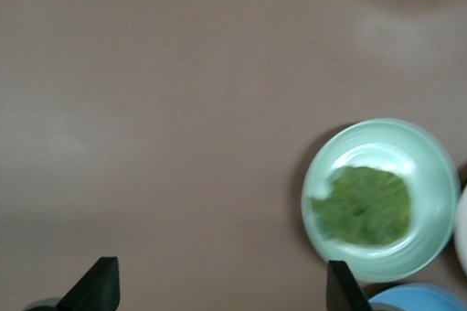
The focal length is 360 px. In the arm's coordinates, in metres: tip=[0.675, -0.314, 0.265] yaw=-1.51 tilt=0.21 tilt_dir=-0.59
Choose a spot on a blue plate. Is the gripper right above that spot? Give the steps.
Blue plate: at (432, 307)
Spot straight below the gripper: (210, 212)
Offset right in the picture ≈ 0.286 m
Offset up in the picture ≈ -0.131 m
Picture right, in the arm's axes = (cos(yaw), sin(yaw)) = (cos(-1.51), sin(-1.51)) = (0.061, -0.998)
Picture up, in the arm's axes = (-sin(yaw), cos(yaw)) = (0.998, 0.061)
Move = offset right × picture right + offset up × picture up = 0.286 × (0.061, -0.998) + (-0.131) × (0.998, 0.061) = (-0.113, -0.293) m
Target = tip + move = (0.675, -0.314) + (-0.113, -0.293) = (0.562, -0.607) m
Length of the move = √((-0.113)² + (-0.293)²) = 0.314 m
Lined up (within 0.02 m)? 0.314 ≥ 0.02, so no
